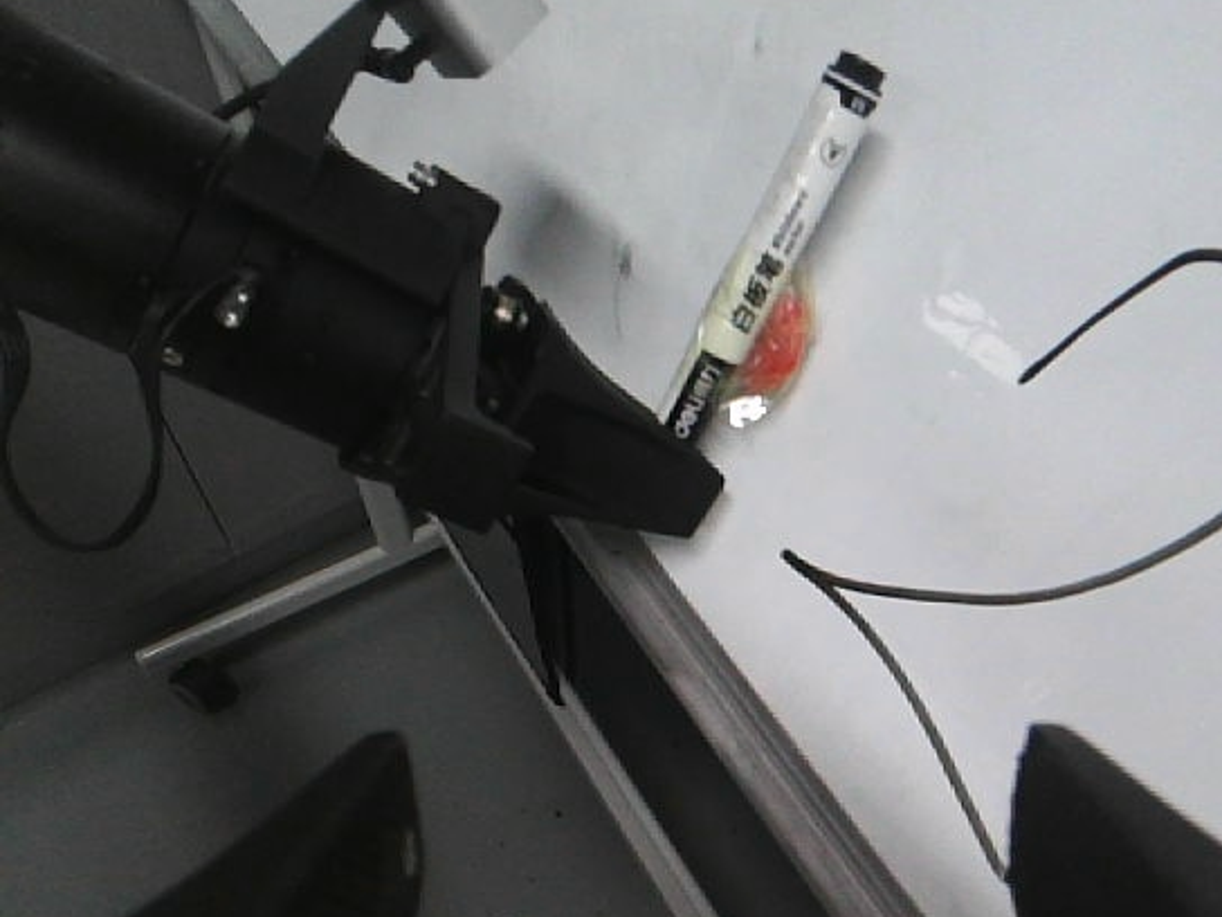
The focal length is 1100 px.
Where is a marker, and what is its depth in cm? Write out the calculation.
Pixel: (836, 117)
Opposite edges: (676, 434), (866, 61)
Span in the image = sqrt((866 - 676)^2 + (434 - 61)^2) = 419 px
Real span ≈ 10.7 cm
Distance from the camera = focal length * real span / span in the image = 1100 * 10.7 / 419 = 28.1 cm
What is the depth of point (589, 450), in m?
0.282
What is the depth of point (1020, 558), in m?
0.258
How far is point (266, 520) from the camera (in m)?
1.207
